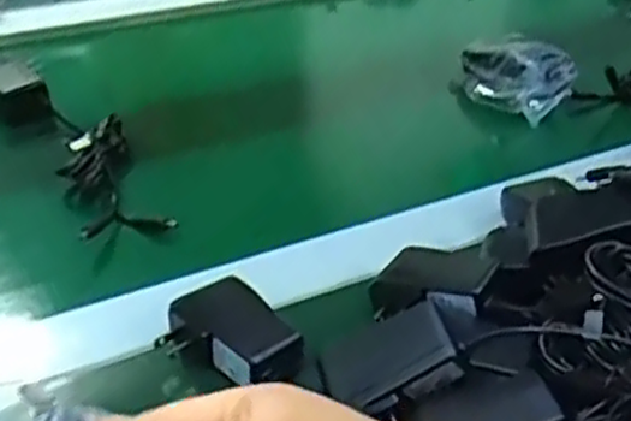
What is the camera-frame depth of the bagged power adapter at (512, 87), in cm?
76.0
